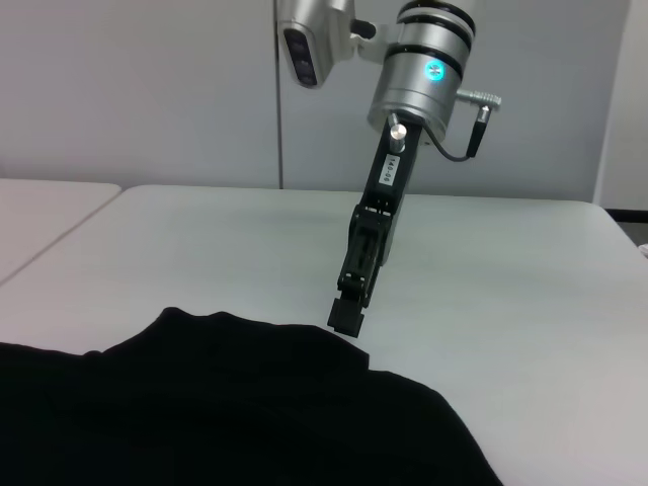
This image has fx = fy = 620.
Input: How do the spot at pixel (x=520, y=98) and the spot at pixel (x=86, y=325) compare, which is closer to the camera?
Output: The spot at pixel (x=86, y=325).
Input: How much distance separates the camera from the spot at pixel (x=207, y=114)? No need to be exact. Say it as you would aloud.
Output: Seventy-six centimetres.
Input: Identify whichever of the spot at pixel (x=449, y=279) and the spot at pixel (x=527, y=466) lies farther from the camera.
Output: The spot at pixel (x=449, y=279).
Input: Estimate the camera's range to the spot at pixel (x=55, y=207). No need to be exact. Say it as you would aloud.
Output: Seventy-one centimetres.
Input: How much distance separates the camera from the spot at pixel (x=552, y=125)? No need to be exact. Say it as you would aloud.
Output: Seventy-two centimetres.
